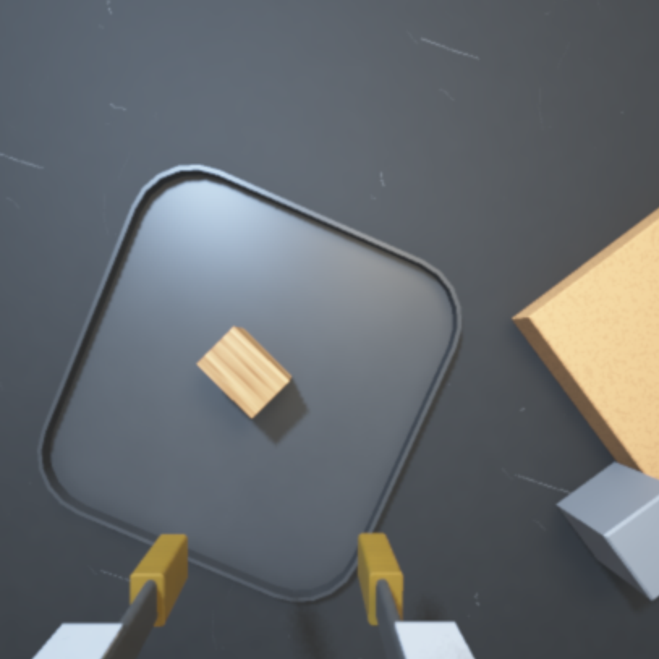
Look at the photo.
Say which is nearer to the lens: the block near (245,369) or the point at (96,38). The block near (245,369), I think.
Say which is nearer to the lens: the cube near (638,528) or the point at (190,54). The cube near (638,528), I think.
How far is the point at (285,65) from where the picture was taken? The depth is 26.3 centimeters.
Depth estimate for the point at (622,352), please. It's roughly 24.5 centimeters from the lens.
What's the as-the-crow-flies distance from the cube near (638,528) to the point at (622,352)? Roughly 9.4 centimeters in a straight line.
